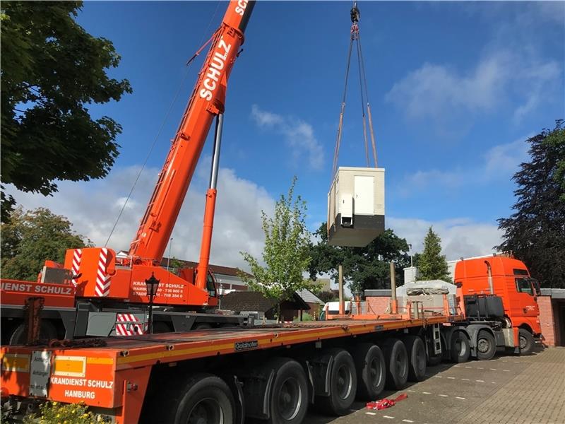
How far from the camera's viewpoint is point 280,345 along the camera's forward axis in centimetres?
582

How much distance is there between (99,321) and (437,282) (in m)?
11.7

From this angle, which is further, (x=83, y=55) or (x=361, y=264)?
(x=361, y=264)

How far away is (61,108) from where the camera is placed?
291 inches

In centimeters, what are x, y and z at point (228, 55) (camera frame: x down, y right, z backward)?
(-437, -151, -1209)

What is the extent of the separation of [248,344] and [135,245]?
6.12m

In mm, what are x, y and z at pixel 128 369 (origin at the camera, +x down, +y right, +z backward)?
(1375, -1350, -3781)

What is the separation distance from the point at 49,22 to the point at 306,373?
6.27 meters

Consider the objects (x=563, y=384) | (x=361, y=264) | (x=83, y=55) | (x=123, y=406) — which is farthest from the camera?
(x=361, y=264)

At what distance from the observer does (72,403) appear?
373cm

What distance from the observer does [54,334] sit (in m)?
8.80

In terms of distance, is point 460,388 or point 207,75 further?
point 207,75

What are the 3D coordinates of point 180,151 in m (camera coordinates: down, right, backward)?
(-1.56, -2.63, -11.15)

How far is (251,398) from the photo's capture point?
549 centimetres

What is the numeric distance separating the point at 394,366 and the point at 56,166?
7526 mm

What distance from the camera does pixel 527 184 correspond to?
2884 centimetres

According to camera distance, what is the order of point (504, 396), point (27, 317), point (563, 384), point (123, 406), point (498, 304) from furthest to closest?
point (498, 304) > point (563, 384) > point (504, 396) > point (27, 317) > point (123, 406)

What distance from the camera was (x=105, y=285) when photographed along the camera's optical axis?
30.2ft

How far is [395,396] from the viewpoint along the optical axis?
338 inches

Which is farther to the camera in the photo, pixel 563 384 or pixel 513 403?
pixel 563 384

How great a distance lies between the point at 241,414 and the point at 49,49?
6.14m

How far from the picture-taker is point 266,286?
23719 millimetres

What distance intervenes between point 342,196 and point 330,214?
1.58 meters
